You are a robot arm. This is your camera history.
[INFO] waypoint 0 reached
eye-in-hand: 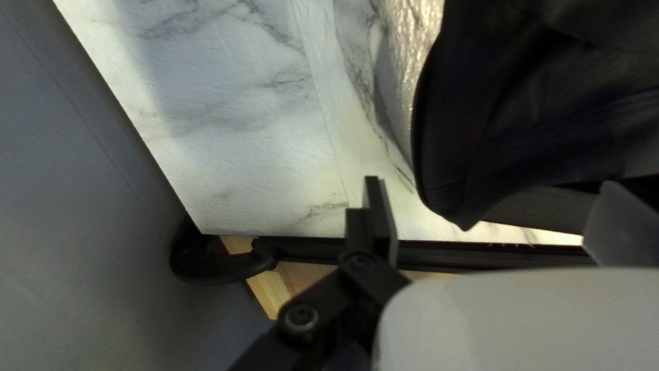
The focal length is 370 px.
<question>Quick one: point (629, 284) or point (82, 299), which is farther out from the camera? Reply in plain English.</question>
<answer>In terms of distance to the camera, between point (82, 299) and point (629, 284) the larger belongs to point (82, 299).</answer>
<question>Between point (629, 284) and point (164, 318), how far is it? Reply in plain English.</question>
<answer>Point (629, 284) lies at a distance from point (164, 318) of about 37.5 cm.</answer>
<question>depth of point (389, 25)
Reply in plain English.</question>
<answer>From the lens, point (389, 25) is about 19.0 cm away.</answer>
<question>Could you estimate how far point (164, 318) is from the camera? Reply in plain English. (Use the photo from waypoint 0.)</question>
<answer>Seen from the camera, point (164, 318) lies at a depth of 35.9 cm.</answer>
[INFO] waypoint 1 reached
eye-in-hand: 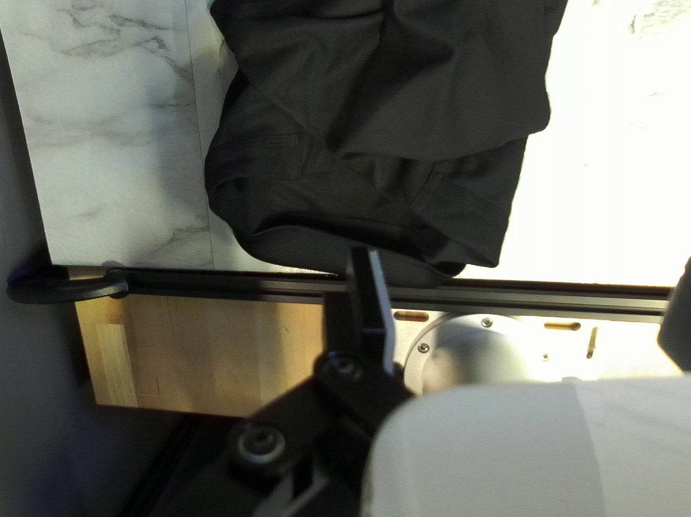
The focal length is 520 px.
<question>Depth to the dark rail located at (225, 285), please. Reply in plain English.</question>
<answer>The distance from the camera to the dark rail located at (225, 285) is 44.1 cm.</answer>
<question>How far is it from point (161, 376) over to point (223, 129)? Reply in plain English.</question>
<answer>The 3D distance between point (161, 376) and point (223, 129) comes to 28.2 cm.</answer>
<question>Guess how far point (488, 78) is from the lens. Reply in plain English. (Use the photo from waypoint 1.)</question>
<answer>Point (488, 78) has a depth from the camera of 34.8 cm.</answer>
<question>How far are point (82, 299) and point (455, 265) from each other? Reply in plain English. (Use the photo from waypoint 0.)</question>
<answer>Taking depth into account, point (82, 299) and point (455, 265) are 28.6 cm apart.</answer>
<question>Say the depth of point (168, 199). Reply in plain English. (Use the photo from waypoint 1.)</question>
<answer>Along the camera's viewing axis, point (168, 199) is 42.9 cm out.</answer>
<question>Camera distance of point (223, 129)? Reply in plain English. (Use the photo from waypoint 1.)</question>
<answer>The camera sees point (223, 129) at a depth of 34.0 cm.</answer>
